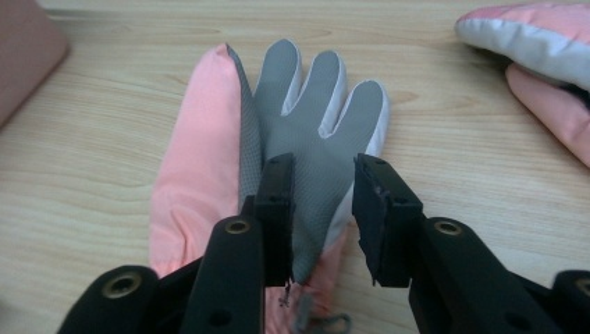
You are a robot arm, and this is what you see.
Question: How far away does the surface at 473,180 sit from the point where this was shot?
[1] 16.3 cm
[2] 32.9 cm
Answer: [1]

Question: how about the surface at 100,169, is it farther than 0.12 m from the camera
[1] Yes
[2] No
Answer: [1]

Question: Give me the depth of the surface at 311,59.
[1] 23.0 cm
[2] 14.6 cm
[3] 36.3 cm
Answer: [1]

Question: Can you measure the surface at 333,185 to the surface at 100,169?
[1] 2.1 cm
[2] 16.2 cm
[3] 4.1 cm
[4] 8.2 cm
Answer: [2]

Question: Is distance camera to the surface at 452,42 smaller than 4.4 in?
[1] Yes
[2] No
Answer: [2]

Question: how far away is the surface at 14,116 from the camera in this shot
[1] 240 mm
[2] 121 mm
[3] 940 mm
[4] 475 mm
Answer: [1]

